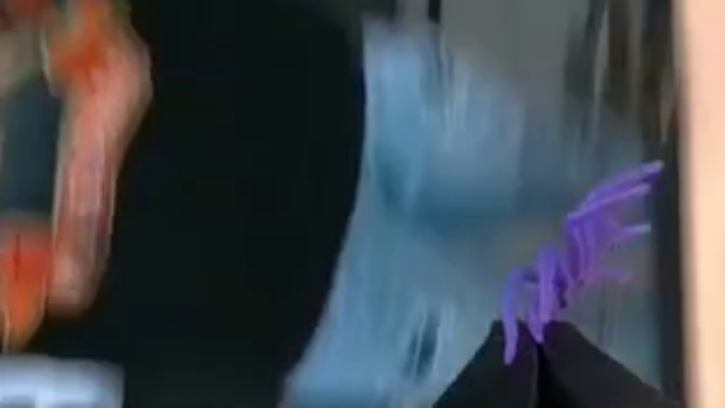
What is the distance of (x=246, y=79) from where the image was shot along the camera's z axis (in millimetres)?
670

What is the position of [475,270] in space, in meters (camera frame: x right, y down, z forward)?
(0.123, 0.070, 0.789)

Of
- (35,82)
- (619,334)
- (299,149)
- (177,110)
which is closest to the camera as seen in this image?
(619,334)

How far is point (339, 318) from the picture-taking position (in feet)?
2.355

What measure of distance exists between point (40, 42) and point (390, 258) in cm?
34.8

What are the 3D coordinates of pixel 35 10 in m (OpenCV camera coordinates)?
(-0.237, -0.142, 0.594)

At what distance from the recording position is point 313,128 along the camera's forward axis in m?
0.700

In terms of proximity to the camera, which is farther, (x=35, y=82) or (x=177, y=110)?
(x=177, y=110)

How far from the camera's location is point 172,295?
0.652 metres

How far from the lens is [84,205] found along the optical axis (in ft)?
2.008

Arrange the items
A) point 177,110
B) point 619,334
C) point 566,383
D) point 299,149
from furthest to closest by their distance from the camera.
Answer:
1. point 299,149
2. point 177,110
3. point 619,334
4. point 566,383

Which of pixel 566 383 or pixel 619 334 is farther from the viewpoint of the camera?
pixel 619 334

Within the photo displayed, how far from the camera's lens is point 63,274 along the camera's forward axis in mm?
609

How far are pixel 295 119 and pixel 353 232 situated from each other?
0.119 m

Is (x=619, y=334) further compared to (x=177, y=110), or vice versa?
(x=177, y=110)

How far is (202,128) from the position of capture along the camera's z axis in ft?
2.147

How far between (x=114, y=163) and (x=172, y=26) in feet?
0.395

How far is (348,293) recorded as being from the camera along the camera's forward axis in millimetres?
722

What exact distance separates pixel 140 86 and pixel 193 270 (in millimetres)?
155

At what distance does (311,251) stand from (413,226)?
110 millimetres

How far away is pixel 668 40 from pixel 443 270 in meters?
0.448

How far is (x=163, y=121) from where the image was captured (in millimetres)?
639

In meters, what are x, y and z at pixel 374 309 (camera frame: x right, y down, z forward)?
(0.014, 0.103, 0.735)
